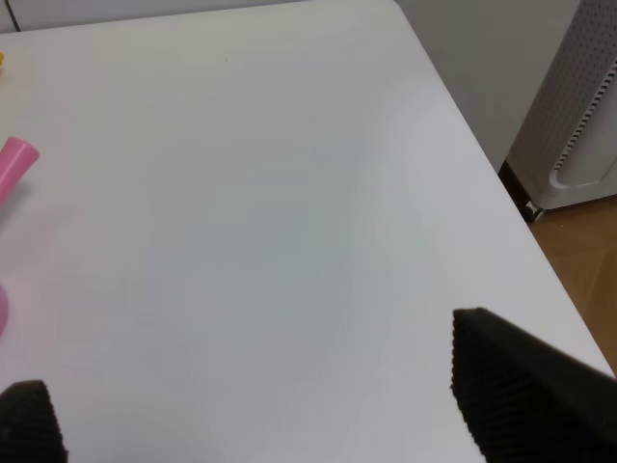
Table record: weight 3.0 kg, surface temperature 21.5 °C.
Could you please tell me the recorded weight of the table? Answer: 3.0 kg
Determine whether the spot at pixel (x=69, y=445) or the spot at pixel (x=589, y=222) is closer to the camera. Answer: the spot at pixel (x=69, y=445)
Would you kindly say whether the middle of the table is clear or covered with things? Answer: It is clear.
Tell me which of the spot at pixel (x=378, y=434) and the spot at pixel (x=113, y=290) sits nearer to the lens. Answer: the spot at pixel (x=378, y=434)
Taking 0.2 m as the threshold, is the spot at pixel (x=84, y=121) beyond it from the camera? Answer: yes
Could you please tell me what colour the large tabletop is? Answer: The large tabletop is white.
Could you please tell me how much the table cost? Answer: I can't tell its price from the photo.
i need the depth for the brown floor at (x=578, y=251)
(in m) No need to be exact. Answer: 1.43 m
